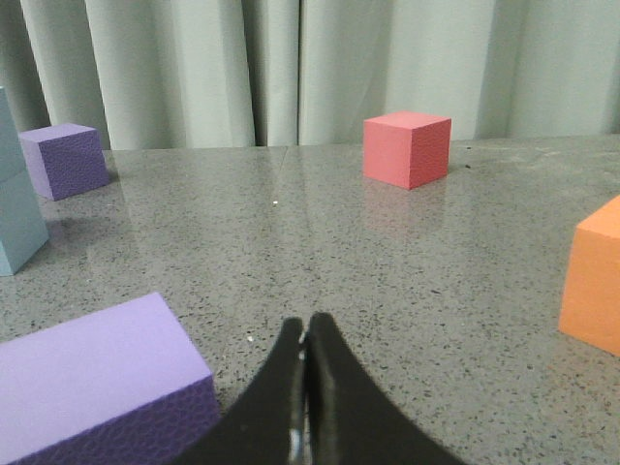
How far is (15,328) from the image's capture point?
28.2 cm

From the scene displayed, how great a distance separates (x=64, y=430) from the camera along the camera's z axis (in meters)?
0.134

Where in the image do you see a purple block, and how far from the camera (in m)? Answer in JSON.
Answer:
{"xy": [92, 383], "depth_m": 0.150}

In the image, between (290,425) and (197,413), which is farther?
(197,413)

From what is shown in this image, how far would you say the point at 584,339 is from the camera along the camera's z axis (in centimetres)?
24.8

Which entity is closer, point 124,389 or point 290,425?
point 290,425

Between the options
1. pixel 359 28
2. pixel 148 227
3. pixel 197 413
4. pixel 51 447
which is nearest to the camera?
pixel 51 447

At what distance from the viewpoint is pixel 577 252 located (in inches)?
9.35

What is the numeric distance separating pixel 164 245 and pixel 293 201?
0.129 metres

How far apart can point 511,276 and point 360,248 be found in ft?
0.338

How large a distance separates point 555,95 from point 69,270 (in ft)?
1.950

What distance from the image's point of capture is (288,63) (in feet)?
1.960

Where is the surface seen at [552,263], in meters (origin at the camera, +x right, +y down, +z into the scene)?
(0.165, 0.029, 0.323)

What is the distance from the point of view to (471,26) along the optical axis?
22.47 inches

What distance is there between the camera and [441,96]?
0.618 metres

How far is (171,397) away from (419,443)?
10.0 centimetres

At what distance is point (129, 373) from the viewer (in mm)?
154

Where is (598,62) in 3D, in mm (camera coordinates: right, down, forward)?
(357, -194, 589)
